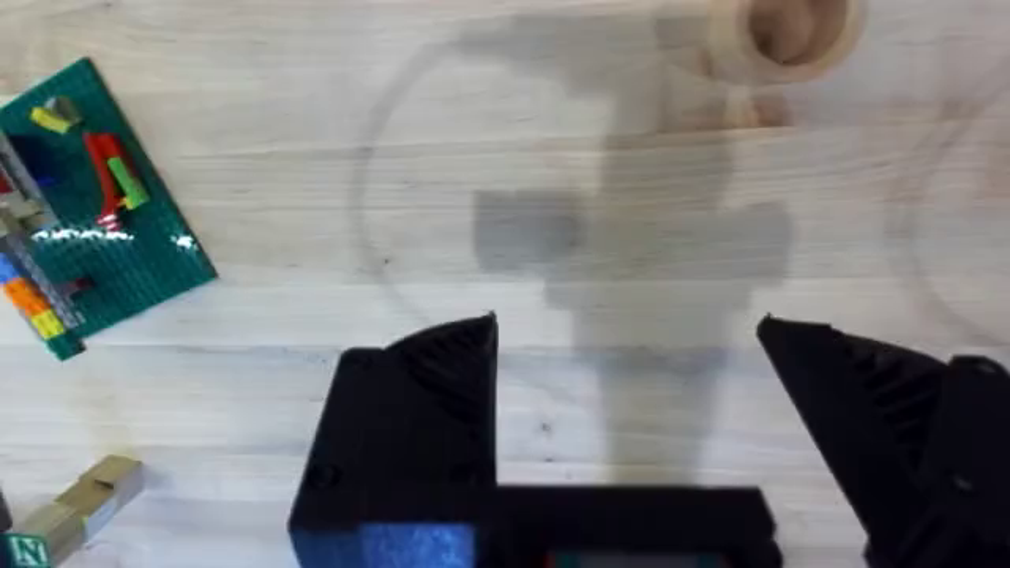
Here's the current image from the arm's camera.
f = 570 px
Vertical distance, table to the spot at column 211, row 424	0.0 cm
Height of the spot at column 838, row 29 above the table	5.0 cm
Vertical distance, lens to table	36.4 cm
